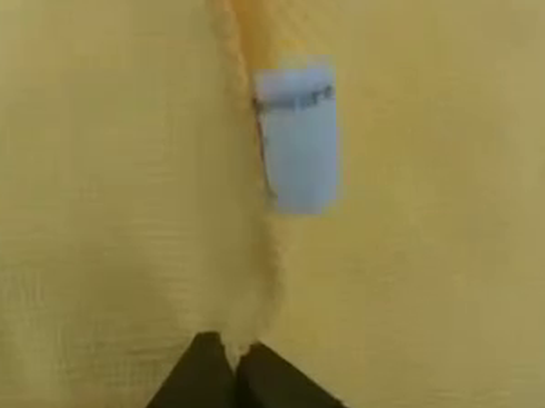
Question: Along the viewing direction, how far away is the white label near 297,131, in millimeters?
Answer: 130 millimeters

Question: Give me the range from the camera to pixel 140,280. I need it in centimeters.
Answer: 12.2 centimeters

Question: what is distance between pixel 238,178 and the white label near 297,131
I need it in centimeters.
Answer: 1.6 centimeters

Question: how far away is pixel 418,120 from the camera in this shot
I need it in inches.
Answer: 5.4 inches

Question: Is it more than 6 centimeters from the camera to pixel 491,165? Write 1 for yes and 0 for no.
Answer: 1

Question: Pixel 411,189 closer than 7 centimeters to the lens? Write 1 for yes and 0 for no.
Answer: 0

